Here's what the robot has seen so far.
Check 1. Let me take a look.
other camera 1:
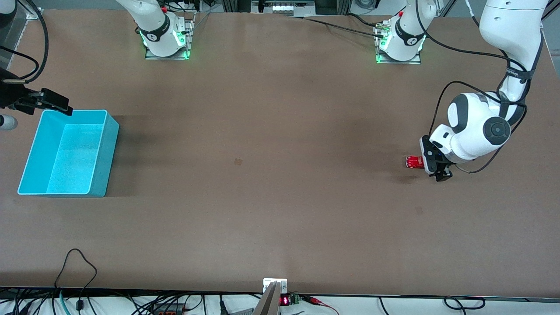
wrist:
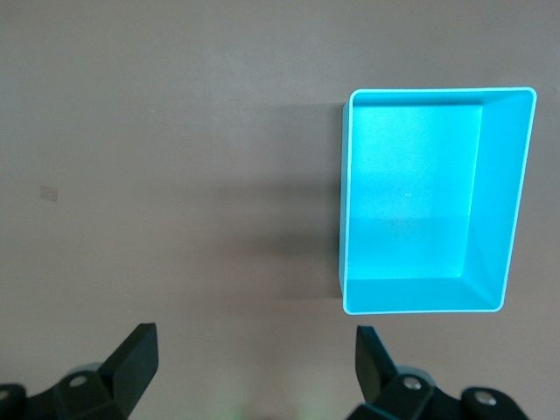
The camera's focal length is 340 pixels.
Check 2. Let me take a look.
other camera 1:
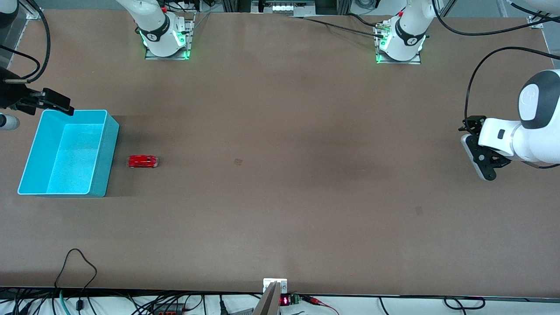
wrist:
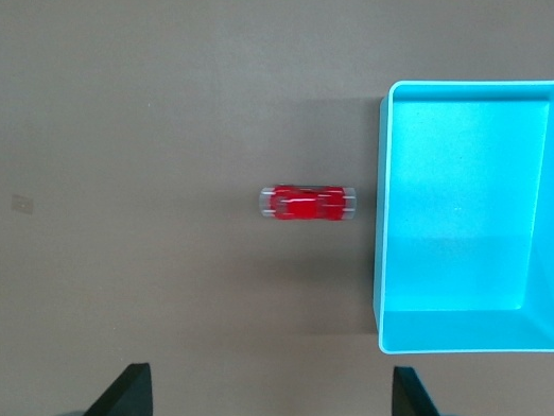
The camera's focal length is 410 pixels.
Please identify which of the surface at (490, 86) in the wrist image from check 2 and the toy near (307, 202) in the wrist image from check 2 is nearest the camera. In the comparison between the surface at (490, 86) in the wrist image from check 2 and the toy near (307, 202) in the wrist image from check 2, the closer to the camera is the surface at (490, 86) in the wrist image from check 2.
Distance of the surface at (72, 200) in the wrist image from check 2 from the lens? The surface at (72, 200) in the wrist image from check 2 has a depth from the camera of 0.580 m.
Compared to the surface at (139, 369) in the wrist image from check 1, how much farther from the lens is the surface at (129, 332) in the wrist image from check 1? Along the optical axis, the surface at (129, 332) in the wrist image from check 1 is offset behind the surface at (139, 369) in the wrist image from check 1 by 0.495 m.
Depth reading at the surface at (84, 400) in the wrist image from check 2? Relative to the camera, the surface at (84, 400) in the wrist image from check 2 sits at a depth of 0.645 m.
